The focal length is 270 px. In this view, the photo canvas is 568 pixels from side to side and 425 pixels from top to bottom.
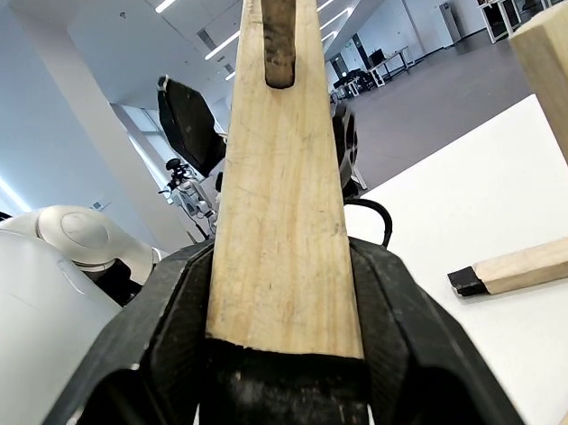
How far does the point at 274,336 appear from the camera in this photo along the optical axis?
2.70 inches

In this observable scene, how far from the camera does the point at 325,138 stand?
9.7cm

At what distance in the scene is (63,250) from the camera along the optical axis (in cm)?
26.6

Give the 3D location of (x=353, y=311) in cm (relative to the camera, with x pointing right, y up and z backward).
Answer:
(1.9, -2.6, -7.2)

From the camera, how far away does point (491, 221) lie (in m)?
0.38

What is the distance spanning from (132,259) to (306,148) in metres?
0.30

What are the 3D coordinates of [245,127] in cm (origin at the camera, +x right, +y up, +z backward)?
(-1.4, 3.1, -10.1)

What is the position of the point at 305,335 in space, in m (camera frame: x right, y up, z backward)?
(0.005, -0.032, -0.069)

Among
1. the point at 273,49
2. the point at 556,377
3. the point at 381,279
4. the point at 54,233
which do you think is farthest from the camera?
the point at 54,233

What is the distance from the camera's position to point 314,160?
0.309ft

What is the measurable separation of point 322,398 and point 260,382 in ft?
0.05

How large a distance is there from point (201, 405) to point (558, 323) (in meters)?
0.31

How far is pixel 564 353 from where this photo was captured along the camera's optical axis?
8.17 inches

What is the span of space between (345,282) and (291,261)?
0.02 m

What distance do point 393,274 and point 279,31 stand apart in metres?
0.09

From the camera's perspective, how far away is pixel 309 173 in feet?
0.30

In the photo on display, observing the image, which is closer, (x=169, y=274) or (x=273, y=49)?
(x=169, y=274)

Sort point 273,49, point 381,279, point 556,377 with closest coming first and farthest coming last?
point 381,279, point 273,49, point 556,377

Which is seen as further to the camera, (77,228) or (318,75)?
(77,228)

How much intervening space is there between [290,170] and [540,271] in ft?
1.01

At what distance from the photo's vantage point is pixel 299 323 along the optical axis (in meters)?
0.07

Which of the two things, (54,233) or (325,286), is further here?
(54,233)

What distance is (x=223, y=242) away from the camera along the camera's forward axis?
0.08 meters
